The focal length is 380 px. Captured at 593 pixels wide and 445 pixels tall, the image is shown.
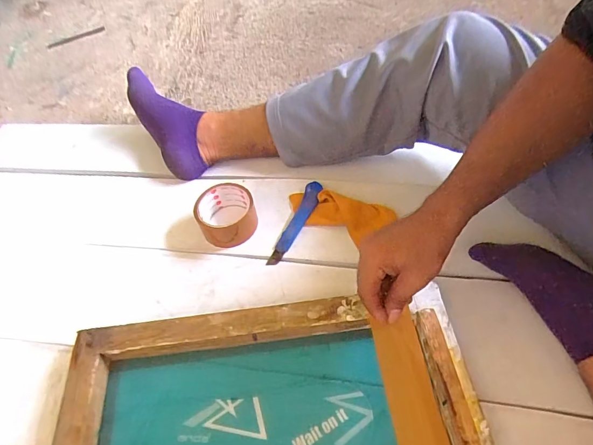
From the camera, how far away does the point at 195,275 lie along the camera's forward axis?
0.571 meters

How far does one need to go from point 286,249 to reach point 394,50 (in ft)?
1.049

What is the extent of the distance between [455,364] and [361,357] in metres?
0.109

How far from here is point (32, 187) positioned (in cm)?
68.2

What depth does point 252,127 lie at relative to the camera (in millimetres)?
629

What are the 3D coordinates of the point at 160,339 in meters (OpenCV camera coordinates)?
(-0.169, 0.145, 0.478)

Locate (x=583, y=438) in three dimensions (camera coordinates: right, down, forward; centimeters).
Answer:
(31.0, 23.4, 41.6)

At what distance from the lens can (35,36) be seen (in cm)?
99.1

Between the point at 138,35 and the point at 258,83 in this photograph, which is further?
the point at 138,35

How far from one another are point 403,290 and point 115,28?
39.88 inches

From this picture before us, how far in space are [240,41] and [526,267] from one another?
2.536 ft

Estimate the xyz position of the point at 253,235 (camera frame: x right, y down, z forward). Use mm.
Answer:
(-66, 21, 596)

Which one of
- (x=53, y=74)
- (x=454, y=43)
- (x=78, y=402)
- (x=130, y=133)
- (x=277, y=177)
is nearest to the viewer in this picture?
(x=78, y=402)

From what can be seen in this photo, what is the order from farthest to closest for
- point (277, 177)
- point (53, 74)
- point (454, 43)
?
point (53, 74) > point (277, 177) > point (454, 43)

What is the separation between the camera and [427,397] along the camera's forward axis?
0.451 metres

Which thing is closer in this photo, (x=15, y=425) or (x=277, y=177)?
(x=15, y=425)

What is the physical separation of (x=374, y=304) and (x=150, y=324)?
284 millimetres

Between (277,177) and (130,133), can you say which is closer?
(277,177)

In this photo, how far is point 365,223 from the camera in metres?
0.588

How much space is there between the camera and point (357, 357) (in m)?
0.479

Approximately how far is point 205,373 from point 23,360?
251 mm

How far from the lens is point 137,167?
686 millimetres

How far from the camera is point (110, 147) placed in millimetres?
723
